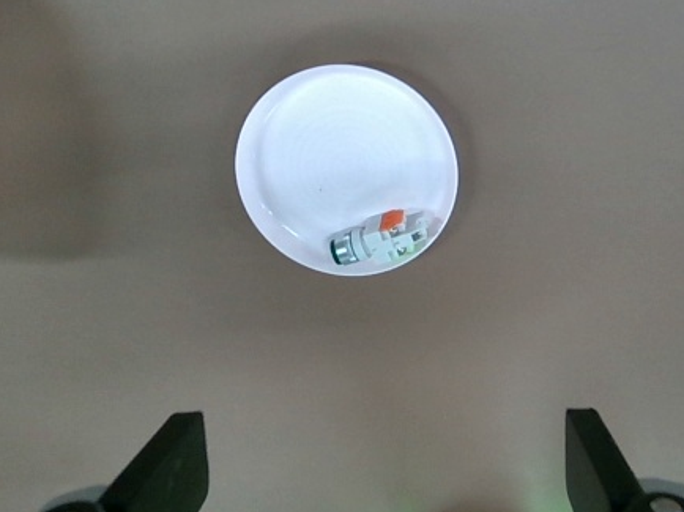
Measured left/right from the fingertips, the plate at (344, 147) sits 5.4 centimeters to the left.
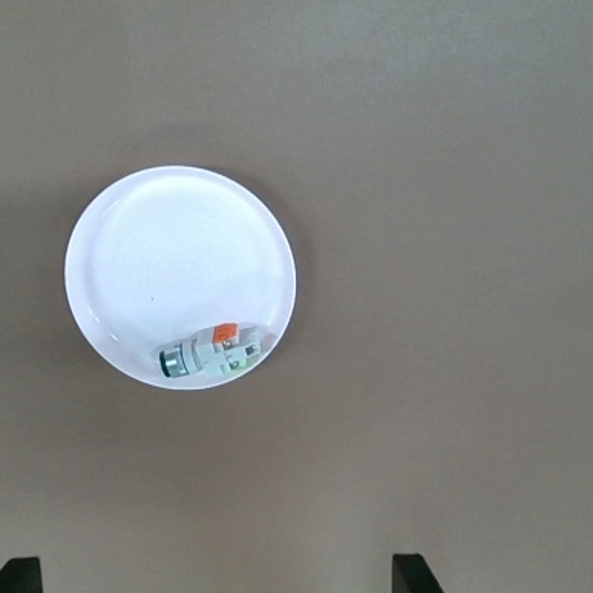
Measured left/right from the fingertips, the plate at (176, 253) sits 5.0 centimeters to the left.
